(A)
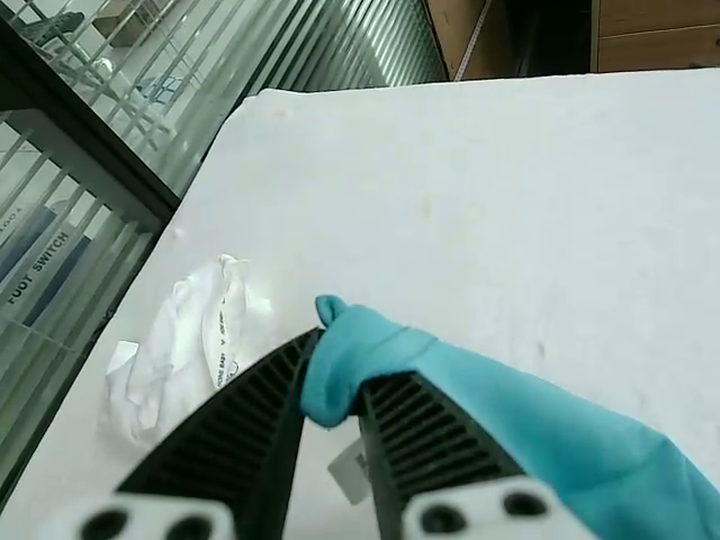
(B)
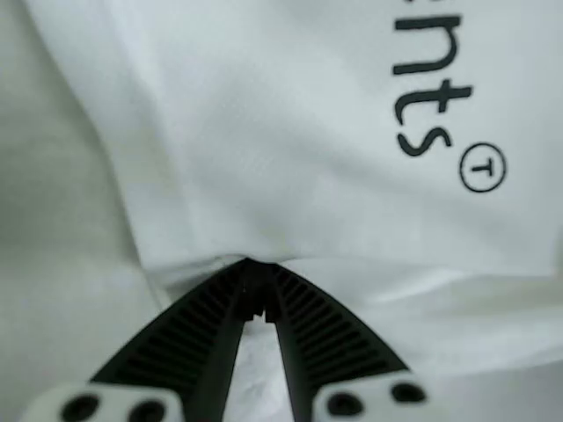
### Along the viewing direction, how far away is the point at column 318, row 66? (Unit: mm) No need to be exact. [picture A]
899 millimeters.

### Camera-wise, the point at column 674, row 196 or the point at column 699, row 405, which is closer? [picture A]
The point at column 699, row 405, by the look of it.

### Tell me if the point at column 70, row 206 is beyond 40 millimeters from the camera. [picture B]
Yes.

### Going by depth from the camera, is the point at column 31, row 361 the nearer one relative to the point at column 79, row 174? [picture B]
No.

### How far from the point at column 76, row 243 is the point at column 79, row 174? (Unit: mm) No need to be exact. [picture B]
They're about 21 millimeters apart.

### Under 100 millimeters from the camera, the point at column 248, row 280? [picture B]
No.

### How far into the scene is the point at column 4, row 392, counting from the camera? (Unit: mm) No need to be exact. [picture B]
141 millimeters.

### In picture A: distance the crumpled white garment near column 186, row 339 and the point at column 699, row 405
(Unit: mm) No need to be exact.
Around 359 millimeters, point to point.

